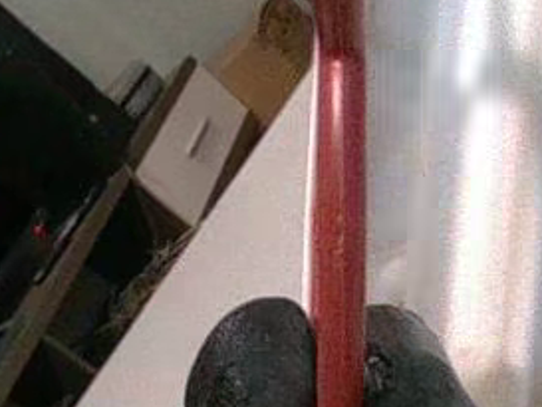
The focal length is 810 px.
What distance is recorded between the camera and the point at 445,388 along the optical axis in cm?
7.1

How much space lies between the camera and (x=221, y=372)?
73 mm

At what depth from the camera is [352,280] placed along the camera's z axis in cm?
6.9

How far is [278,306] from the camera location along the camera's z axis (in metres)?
0.08

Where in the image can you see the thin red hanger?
(330,94)
